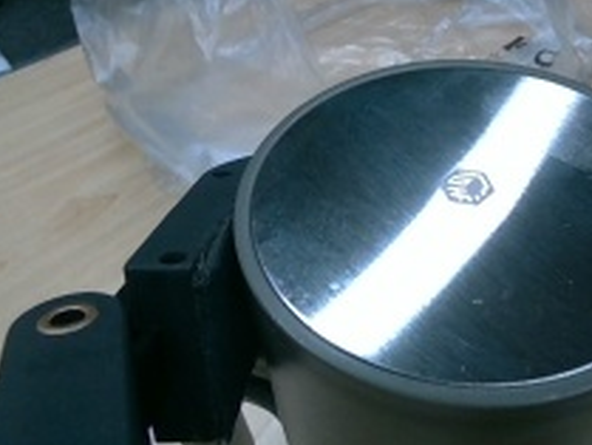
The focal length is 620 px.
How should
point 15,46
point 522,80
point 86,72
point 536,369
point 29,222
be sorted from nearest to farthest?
point 536,369 → point 522,80 → point 29,222 → point 86,72 → point 15,46

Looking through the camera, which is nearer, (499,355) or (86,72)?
(499,355)

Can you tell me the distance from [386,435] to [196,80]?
0.252 metres

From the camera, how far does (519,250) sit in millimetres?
68

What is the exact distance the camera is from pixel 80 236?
37.2cm

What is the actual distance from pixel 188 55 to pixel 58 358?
9.36 inches

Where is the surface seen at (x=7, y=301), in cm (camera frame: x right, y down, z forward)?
(-14.5, 4.0, 34.7)

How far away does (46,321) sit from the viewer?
0.075 meters

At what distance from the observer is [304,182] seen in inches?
3.12

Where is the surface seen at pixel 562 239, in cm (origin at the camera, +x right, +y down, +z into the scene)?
(3.1, 0.2, 6.8)

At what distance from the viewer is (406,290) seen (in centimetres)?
6.7

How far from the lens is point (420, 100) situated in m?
0.086

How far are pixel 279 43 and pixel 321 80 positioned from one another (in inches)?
1.06

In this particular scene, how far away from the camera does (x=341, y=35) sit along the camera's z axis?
0.457m

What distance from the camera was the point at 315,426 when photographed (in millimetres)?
76

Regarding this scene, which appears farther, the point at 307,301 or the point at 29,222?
the point at 29,222

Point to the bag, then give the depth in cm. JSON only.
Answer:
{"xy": [273, 12], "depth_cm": 27.8}

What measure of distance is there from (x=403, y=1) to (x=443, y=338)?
0.457m
